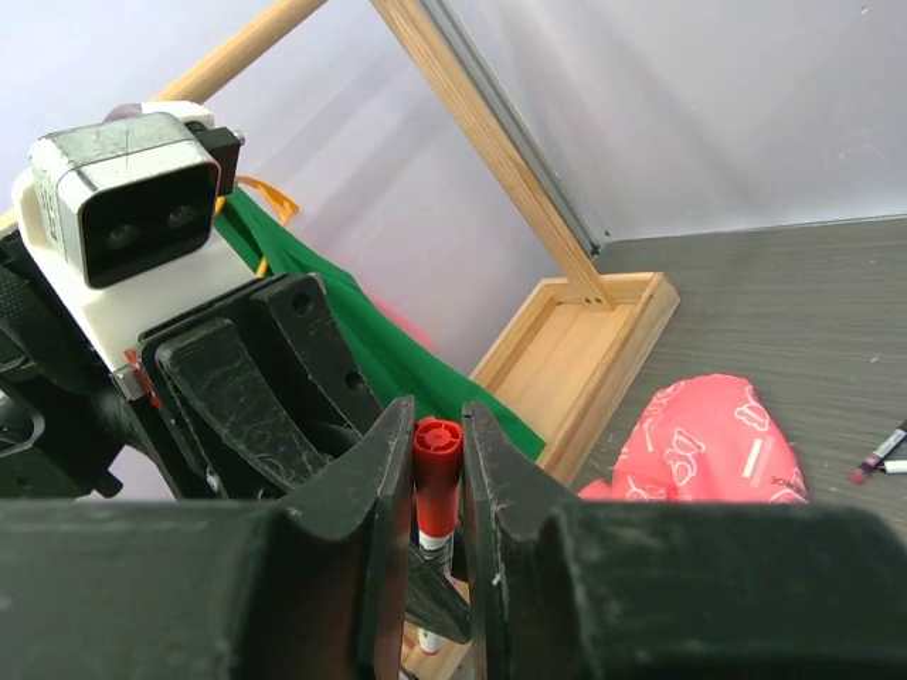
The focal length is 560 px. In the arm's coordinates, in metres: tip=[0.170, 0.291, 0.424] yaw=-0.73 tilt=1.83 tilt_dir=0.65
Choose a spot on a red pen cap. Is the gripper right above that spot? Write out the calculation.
Red pen cap: at (440, 438)
Going straight down, the gripper lands: below the image
Gap right in the image ≈ 0.007 m
Gap up in the image ≈ -0.023 m (as if seen from straight overhead; perspective puts the point's pixel above the landing spot)
Image right, in the arm's axes = (cos(yaw), sin(yaw)) = (cos(-0.73), sin(-0.73)) = (0.745, -0.667)
Image up, in the arm's axes = (-sin(yaw), cos(yaw)) = (0.667, 0.745)
Move = gap right × image right + gap up × image up = 0.007 × (0.745, -0.667) + (-0.023) × (0.667, 0.745) = (-0.010, -0.022) m
Target = tip + move = (0.170, 0.291) + (-0.010, -0.022) = (0.160, 0.269) m
Length of the move = √((-0.010)² + (-0.022)²) = 0.024 m
Lined up (within 0.02 m)? 0.024 ≥ 0.02, so no
